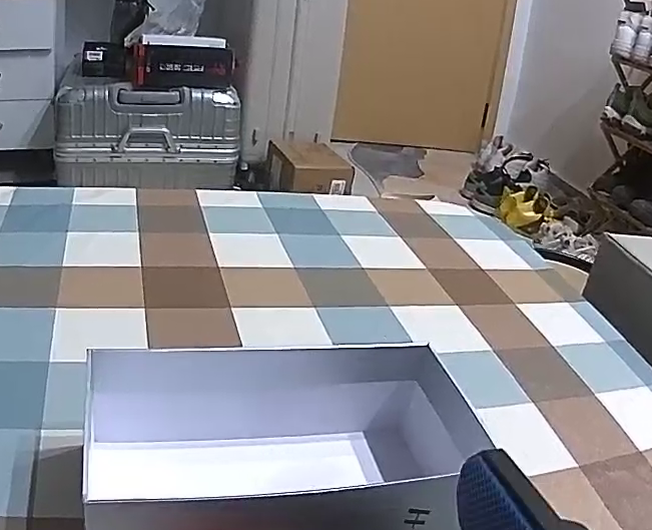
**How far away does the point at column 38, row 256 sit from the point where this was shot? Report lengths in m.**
0.47 m.

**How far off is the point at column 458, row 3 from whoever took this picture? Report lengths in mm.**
2321 mm.

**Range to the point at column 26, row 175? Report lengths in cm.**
168 cm.

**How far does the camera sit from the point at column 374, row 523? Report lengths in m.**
0.25 m.

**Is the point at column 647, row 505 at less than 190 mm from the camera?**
Nope.

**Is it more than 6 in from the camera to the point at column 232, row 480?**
Yep.

